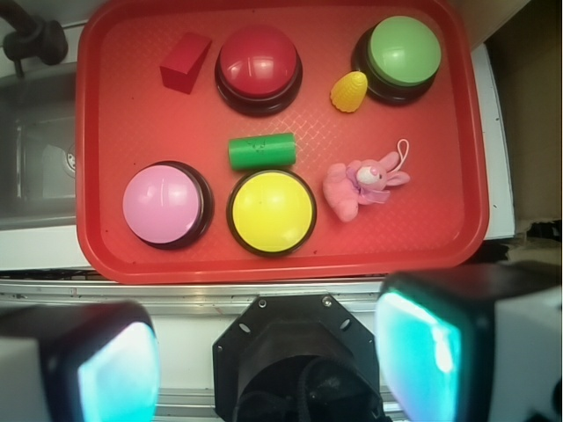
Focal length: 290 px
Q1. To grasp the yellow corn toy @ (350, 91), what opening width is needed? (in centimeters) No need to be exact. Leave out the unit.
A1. 4

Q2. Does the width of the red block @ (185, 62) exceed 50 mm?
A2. no

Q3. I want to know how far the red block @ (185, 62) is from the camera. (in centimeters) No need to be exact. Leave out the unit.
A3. 29

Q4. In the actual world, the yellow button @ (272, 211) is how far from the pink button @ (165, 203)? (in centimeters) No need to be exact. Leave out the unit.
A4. 10

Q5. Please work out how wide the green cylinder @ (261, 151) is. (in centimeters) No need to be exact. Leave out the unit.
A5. 3

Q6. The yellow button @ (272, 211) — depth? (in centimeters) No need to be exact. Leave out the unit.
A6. 27

